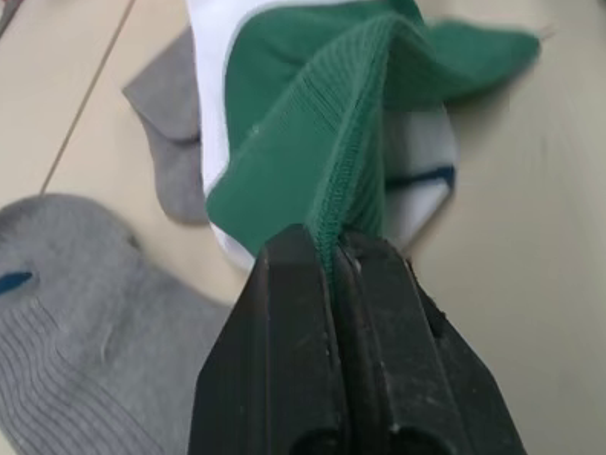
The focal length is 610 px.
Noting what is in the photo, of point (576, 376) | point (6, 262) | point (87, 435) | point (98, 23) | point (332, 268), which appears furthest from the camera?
point (98, 23)

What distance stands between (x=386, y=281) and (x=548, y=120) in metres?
0.136

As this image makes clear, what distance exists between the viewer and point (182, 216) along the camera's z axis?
0.229 metres

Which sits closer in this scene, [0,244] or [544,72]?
[544,72]

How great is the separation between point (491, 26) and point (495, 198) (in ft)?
0.203

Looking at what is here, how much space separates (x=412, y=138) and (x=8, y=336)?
6.73 inches

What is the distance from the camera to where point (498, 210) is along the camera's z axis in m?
0.180

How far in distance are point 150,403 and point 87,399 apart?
0.027m

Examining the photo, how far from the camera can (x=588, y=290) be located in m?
0.157

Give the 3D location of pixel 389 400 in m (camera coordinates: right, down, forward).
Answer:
(0.008, 0.017, 0.061)

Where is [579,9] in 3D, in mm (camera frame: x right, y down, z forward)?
(94, -74, 205)

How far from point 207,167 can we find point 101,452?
0.316 ft

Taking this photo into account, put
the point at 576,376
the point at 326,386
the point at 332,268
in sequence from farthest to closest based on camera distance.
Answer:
the point at 576,376
the point at 332,268
the point at 326,386

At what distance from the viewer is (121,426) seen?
0.621 ft

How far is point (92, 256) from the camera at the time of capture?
0.760 feet

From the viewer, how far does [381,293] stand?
7.3 cm

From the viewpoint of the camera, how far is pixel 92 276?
0.227 metres

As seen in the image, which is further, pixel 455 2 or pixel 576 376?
pixel 455 2

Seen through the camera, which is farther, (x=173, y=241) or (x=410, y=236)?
(x=173, y=241)

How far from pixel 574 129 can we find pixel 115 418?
0.166 meters

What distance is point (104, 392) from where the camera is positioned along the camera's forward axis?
0.200m

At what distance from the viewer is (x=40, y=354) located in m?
0.223

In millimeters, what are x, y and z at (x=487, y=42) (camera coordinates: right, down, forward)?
(60, -61, 197)
